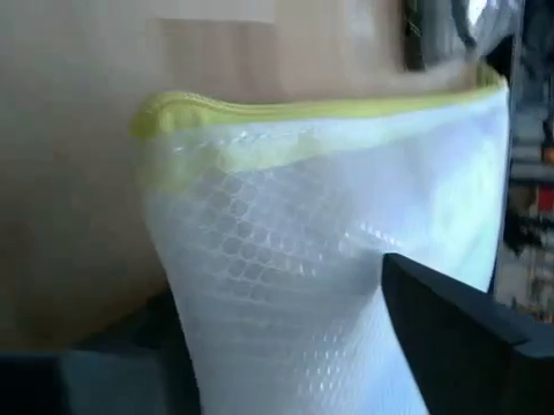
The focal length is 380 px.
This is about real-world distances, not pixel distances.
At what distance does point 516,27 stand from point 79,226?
309 millimetres

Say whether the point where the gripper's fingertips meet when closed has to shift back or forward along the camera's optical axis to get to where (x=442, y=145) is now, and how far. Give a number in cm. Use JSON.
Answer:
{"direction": "forward", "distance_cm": 5.9}

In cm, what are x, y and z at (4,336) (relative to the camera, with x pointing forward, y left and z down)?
(7.0, 5.2, 2.4)

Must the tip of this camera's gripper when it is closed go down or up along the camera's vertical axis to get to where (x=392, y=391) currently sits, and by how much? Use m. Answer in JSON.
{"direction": "down", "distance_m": 0.042}

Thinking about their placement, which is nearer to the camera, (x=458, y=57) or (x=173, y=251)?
(x=173, y=251)

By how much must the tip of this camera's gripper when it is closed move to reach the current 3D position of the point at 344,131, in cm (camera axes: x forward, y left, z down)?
(0.6, -1.1, -4.2)

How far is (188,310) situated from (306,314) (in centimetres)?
3.2

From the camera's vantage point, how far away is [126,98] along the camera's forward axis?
0.082m

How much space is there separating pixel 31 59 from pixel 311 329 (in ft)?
0.268

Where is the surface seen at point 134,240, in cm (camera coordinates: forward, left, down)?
(8.8, 3.4, 0.8)

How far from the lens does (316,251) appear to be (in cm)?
9.6

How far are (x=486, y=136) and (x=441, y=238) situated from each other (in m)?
0.089

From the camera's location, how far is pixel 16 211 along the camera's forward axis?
69 mm

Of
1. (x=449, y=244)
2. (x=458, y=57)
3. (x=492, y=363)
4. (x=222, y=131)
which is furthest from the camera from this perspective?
(x=458, y=57)

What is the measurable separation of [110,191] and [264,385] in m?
0.055

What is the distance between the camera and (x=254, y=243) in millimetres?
83

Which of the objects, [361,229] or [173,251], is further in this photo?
[361,229]

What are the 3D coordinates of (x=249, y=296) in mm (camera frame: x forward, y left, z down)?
(81, 6, 19)

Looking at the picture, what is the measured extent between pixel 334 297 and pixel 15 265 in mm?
72

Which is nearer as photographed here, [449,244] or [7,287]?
[7,287]

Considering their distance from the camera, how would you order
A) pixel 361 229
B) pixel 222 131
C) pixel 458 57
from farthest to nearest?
pixel 458 57 → pixel 361 229 → pixel 222 131

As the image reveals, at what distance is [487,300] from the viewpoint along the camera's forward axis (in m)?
0.074

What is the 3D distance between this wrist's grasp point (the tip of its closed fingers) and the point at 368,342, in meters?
0.027

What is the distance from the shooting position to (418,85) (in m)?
0.207

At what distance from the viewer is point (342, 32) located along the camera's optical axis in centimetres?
14.3

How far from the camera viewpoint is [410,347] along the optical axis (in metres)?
0.089

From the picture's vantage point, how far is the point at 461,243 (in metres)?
0.181
